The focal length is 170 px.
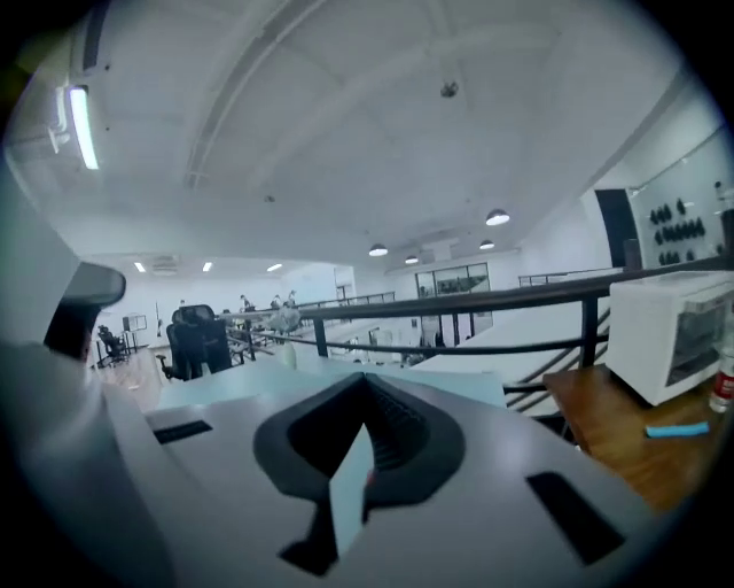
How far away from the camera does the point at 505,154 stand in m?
2.24

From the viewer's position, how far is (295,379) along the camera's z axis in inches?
26.97

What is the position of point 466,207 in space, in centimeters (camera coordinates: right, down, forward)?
(272.3, -235.1, 422.2)

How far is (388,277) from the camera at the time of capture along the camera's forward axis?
7633 mm

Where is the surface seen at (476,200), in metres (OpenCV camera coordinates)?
(2.831, -2.391, 3.843)

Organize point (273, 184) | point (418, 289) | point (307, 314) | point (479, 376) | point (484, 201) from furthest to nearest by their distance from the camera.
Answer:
point (418, 289) → point (484, 201) → point (273, 184) → point (307, 314) → point (479, 376)

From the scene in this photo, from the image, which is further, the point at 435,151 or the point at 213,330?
the point at 435,151

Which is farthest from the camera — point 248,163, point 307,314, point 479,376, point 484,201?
point 484,201

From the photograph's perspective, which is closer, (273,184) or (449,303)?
(449,303)

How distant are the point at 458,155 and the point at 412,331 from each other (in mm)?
6606

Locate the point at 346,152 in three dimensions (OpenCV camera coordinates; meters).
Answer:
(-0.378, -2.369, 2.484)

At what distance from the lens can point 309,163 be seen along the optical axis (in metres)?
2.61

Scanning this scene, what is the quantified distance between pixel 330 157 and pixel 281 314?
10.018 feet

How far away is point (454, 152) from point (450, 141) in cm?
28.0

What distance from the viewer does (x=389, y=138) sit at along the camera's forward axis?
88.85 inches

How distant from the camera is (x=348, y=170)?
2.92m

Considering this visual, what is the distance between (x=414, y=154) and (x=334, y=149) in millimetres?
1415

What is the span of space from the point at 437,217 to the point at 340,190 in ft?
9.95

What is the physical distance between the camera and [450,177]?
10.273 feet

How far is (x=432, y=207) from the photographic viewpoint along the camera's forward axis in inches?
168.42

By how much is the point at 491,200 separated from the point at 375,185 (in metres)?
3.16

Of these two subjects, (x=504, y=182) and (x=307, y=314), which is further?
(x=504, y=182)

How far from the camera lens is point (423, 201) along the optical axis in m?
4.01
